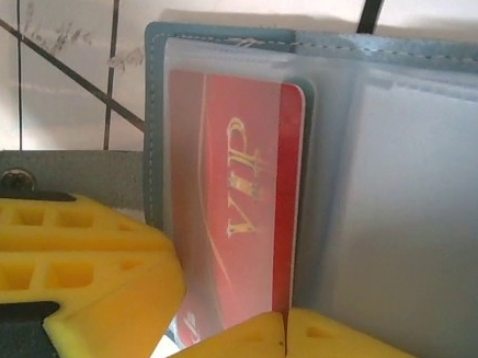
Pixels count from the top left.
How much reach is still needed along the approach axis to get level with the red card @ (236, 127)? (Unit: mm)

roughly 24mm

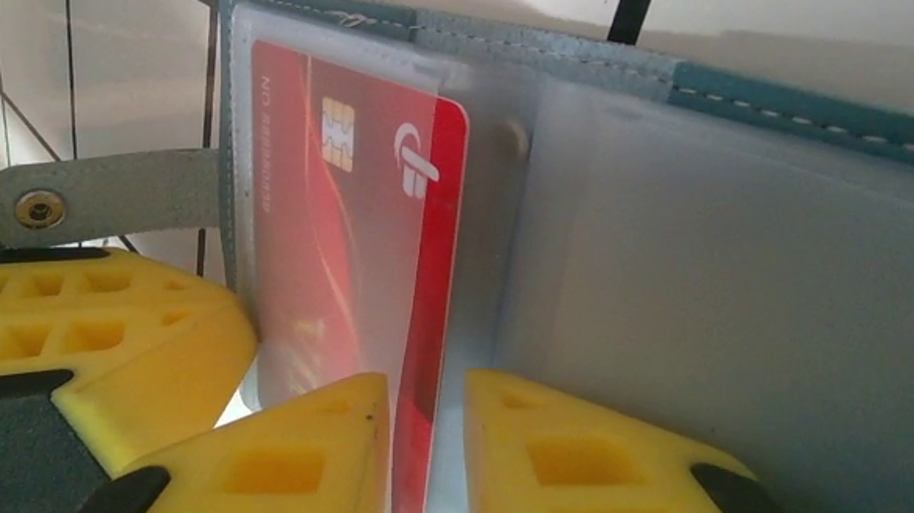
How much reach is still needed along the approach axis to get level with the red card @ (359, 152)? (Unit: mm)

roughly 21mm

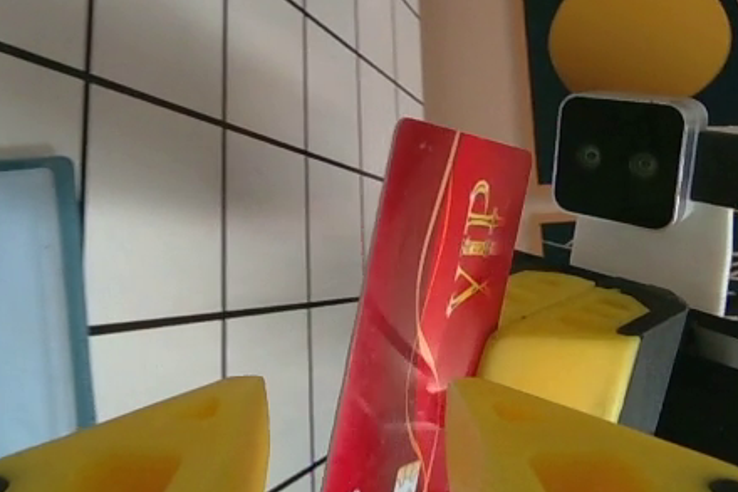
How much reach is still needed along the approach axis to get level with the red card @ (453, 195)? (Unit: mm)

roughly 46mm

